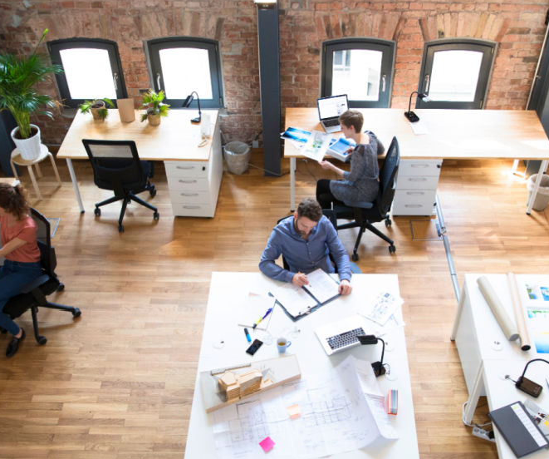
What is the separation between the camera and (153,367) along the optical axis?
5044mm

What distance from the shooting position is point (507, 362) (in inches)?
163

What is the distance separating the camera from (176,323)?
542cm

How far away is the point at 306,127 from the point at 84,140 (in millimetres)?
2252

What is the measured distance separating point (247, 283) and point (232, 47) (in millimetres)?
3309

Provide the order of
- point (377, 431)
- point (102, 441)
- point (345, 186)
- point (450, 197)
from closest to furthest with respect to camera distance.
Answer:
point (377, 431) < point (102, 441) < point (345, 186) < point (450, 197)

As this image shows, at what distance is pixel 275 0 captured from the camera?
5.96m

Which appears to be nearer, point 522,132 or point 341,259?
point 341,259

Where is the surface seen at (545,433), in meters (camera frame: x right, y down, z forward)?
(1.60, 1.20, 3.67)

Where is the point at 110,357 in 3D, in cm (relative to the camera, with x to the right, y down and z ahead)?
(-139, 108, 514)

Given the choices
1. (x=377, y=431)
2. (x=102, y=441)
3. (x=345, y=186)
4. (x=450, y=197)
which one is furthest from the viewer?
(x=450, y=197)

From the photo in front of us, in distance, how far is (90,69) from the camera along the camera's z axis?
23.4ft

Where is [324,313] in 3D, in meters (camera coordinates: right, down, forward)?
(0.35, 0.60, 4.36)

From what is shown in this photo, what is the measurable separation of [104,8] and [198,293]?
130 inches

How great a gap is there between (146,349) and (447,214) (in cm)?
344

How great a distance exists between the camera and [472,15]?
648 cm

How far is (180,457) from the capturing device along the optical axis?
4.42m

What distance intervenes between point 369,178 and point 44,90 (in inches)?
160

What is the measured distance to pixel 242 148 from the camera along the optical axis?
713 centimetres

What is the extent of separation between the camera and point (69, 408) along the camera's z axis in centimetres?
476

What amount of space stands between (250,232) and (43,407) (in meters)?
2.64

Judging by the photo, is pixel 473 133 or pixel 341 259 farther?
pixel 473 133

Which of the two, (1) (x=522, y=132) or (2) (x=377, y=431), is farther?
(1) (x=522, y=132)
